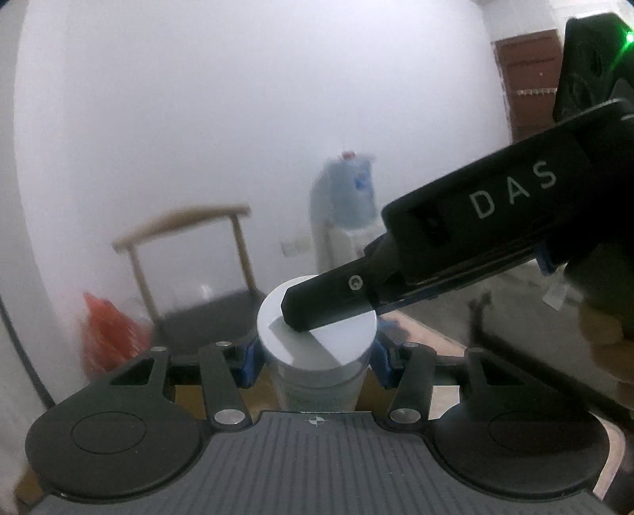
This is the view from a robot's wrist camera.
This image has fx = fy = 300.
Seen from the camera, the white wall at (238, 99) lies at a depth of 1.38 meters.
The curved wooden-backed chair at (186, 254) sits 1.51 meters from the camera.
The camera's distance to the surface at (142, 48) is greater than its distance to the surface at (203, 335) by 0.37 meters.
